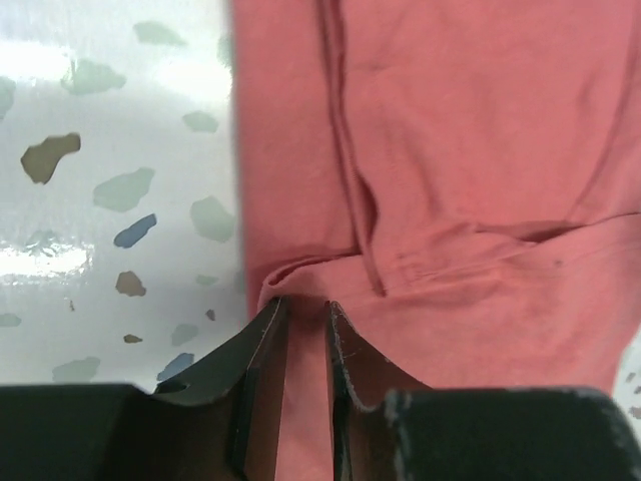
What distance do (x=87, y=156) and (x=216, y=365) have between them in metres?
0.085

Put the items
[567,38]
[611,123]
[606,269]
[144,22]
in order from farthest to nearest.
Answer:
1. [606,269]
2. [611,123]
3. [567,38]
4. [144,22]

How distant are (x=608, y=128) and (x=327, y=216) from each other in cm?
15.2

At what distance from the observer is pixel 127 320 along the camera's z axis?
0.143 m

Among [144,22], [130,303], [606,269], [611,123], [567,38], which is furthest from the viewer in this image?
[606,269]

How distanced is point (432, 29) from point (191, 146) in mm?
99

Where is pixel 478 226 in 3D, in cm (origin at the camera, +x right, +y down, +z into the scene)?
(6.9, -0.8, 17.8)

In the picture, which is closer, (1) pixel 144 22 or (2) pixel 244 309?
(1) pixel 144 22

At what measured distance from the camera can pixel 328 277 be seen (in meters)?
0.153

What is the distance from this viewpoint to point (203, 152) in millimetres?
137

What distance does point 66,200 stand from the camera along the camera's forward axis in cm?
12.5

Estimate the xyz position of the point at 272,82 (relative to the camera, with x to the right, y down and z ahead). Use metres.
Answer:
(-0.019, -0.055, 0.134)

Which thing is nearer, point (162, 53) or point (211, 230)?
point (162, 53)

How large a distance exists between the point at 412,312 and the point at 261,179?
8.6 centimetres

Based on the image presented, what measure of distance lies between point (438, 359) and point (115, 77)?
171 millimetres

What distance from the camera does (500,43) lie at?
0.159m

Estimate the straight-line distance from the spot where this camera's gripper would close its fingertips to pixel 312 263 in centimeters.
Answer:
1.8

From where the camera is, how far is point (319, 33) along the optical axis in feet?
0.439

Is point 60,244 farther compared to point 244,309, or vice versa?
point 244,309

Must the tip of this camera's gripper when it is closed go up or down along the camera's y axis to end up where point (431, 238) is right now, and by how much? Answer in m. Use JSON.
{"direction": "up", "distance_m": 0.026}

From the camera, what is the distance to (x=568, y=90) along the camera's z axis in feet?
0.581

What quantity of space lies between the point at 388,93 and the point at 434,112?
0.023 metres

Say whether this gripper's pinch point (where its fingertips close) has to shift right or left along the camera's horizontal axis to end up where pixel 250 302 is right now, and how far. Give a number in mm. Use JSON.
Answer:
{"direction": "left", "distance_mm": 22}

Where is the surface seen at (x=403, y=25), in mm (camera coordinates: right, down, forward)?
(28, -79, 141)

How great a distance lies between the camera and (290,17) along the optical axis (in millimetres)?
130

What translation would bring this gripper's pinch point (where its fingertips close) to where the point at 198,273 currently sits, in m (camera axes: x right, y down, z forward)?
(-0.041, -0.013, 0.000)

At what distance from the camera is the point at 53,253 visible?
12.7 cm
